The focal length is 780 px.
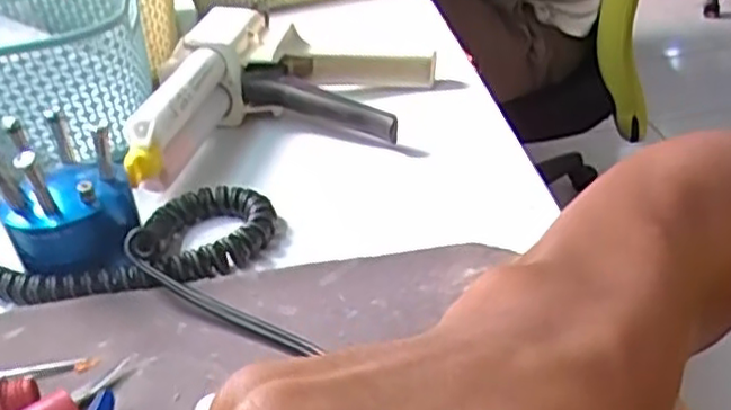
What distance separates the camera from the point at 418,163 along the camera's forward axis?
0.443 m

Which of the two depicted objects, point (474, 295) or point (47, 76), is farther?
point (47, 76)

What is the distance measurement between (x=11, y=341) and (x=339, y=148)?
21.3 centimetres

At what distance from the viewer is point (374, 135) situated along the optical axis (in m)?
0.434

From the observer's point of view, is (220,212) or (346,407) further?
(220,212)

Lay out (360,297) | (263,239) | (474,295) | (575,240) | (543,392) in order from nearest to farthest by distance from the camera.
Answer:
(543,392)
(474,295)
(575,240)
(360,297)
(263,239)

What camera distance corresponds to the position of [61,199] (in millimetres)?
375

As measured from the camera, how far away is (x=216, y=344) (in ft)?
1.012

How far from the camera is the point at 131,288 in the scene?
0.338 m

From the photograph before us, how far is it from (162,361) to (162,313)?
0.029 m

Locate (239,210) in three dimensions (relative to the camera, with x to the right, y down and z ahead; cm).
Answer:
(-6.3, 0.3, 38.5)

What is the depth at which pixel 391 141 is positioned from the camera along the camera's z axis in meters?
0.430

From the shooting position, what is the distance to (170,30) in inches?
21.76

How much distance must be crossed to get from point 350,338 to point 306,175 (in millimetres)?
215

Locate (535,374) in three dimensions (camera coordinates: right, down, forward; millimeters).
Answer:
(34, 34, 153)

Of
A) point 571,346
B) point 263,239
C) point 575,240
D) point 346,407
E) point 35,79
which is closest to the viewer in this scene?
point 346,407

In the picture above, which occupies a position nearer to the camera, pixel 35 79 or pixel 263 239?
pixel 263 239

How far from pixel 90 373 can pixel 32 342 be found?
0.034 metres

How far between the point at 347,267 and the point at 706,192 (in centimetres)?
14.5

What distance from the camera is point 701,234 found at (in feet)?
0.869

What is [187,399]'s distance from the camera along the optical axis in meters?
0.282

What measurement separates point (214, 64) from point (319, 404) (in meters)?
0.353

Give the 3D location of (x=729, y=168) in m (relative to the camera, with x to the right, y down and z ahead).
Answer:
(0.142, -0.014, 0.306)
